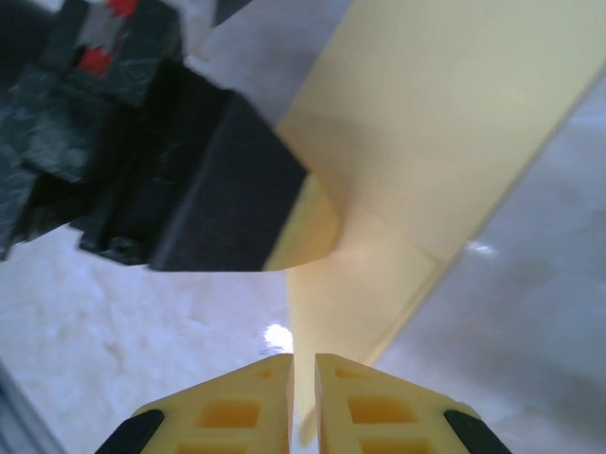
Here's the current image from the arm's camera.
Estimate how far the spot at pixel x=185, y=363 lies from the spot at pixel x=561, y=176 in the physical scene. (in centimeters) 18.7cm
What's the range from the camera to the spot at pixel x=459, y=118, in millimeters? 135mm
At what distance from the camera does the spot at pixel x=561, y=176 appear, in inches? 4.6in
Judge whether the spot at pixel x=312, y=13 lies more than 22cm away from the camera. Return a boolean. False
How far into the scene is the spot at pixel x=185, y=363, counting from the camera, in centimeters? 19.6cm
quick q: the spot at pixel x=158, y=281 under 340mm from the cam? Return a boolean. True
